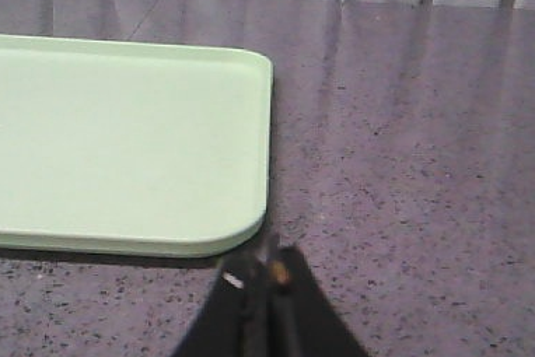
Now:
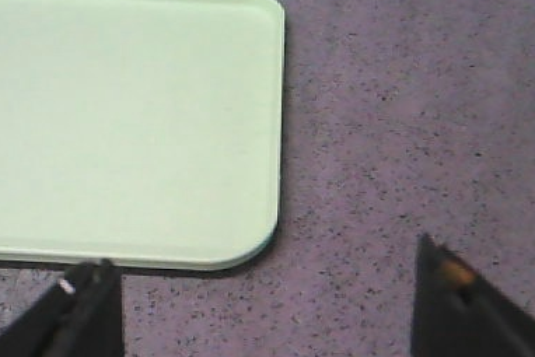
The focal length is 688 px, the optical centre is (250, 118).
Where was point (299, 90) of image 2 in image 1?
[287, 125]
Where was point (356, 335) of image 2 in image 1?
[357, 320]
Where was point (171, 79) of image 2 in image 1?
[154, 113]
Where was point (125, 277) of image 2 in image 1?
[91, 266]
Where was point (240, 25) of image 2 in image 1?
[227, 78]
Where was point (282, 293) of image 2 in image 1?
hidden
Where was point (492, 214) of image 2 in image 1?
[501, 222]
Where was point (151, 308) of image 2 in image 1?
[119, 293]
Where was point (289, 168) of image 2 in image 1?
[277, 182]
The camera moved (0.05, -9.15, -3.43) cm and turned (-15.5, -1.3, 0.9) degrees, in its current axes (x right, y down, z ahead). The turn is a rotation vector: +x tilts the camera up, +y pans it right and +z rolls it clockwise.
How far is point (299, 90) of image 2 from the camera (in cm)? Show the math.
In image 1: (287, 125)
Lens distortion: small
With the camera's turn undone = (287, 125) rotated by (15.5, 1.3, -0.9) degrees = (303, -66)
Disparity in y = -66 - 90 = -156 px
Pixels from centre = -66 - 118 = -184 px
Depth = (focal length * move down - pixels from centre * move ahead) / disparity = (688 * (-9.15) - (-184) * (-3.43)) / (-156) = (-6295.2 - 631.12) / (-156) = -6926.32 / (-156) = 44.4 cm
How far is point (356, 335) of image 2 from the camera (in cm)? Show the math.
In image 1: (357, 320)
Lens distortion: small
With the camera's turn undone = (357, 320) rotated by (15.5, 1.3, -0.9) degrees = (370, 127)
Disparity in y = 127 - 335 = -208 px
Pixels from centre = 127 - 118 = 9 px
Depth = (focal length * move down - pixels from centre * move ahead) / disparity = (688 * (-9.15) - 9 * (-3.43)) / (-208) = (-6295.2 - (-30.87)) / (-208) = -6264.33 / (-208) = 30.1 cm
